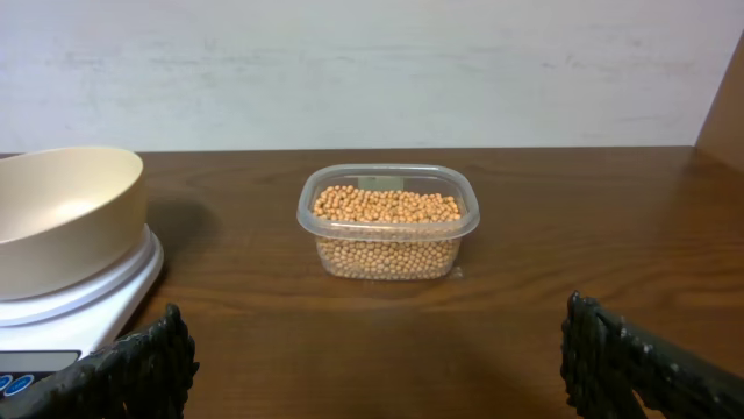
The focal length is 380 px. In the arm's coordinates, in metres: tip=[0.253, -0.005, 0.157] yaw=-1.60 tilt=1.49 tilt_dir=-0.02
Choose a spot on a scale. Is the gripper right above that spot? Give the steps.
Scale: at (61, 324)
Where the gripper would land: below the picture
Offset right in the picture ≈ -0.233 m
Offset up in the picture ≈ 0.133 m
Picture right, in the arm's axes = (cos(yaw), sin(yaw)) = (cos(-1.60), sin(-1.60)) = (-0.029, -1.000)
Picture up, in the arm's axes = (-sin(yaw), cos(yaw)) = (1.000, -0.029)
Move = offset right × picture right + offset up × picture up = -0.233 × (-0.029, -1.000) + 0.133 × (1.000, -0.029) = (0.140, 0.229) m
New position = tip + move = (0.253, -0.005) + (0.140, 0.229) = (0.393, 0.224) m
Length of the move = √(0.140² + 0.229²) = 0.268 m
Lined up (within 0.02 m)? 0.268 ≥ 0.02, so no
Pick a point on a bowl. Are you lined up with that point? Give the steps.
Bowl: at (73, 196)
Where the gripper would land: below the picture
Offset right in the picture ≈ -0.293 m
Offset up in the picture ≈ 0.256 m
Picture right, in the arm's axes = (cos(yaw), sin(yaw)) = (cos(-1.60), sin(-1.60)) = (-0.029, -1.000)
Picture up, in the arm's axes = (-sin(yaw), cos(yaw)) = (1.000, -0.029)
Move = offset right × picture right + offset up × picture up = -0.293 × (-0.029, -1.000) + 0.256 × (1.000, -0.029) = (0.264, 0.286) m
New position = tip + move = (0.253, -0.005) + (0.264, 0.286) = (0.517, 0.281) m
Length of the move = √(0.264² + 0.286²) = 0.389 m
Lined up (within 0.02 m)? 0.389 ≥ 0.02, so no
